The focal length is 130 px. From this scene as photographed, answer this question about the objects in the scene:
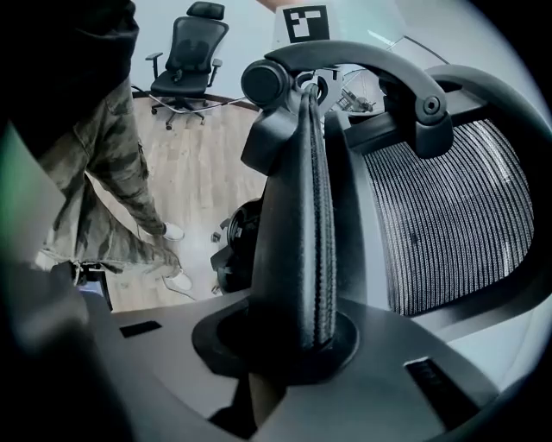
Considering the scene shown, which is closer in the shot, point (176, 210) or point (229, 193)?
point (176, 210)

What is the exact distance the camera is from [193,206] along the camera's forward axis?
90.5 cm

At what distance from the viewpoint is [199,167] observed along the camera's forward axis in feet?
3.295

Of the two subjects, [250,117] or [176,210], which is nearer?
[176,210]

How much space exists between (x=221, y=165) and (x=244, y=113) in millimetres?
1062

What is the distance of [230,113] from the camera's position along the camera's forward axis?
1370 millimetres

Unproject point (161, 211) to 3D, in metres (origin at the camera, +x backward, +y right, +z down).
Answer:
(-0.770, -0.845, -0.069)

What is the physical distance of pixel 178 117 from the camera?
993 millimetres

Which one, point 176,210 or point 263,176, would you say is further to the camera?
point 263,176

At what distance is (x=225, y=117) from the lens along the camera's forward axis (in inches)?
51.55

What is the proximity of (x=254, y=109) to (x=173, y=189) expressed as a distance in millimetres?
1673

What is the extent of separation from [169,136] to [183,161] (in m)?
0.356

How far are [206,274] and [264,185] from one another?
3.183 ft

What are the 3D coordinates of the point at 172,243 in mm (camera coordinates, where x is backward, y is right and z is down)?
(-761, -735, 159)

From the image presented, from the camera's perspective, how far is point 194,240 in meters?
0.849

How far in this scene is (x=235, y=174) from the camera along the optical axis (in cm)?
116.7

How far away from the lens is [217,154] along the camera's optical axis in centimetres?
113.1
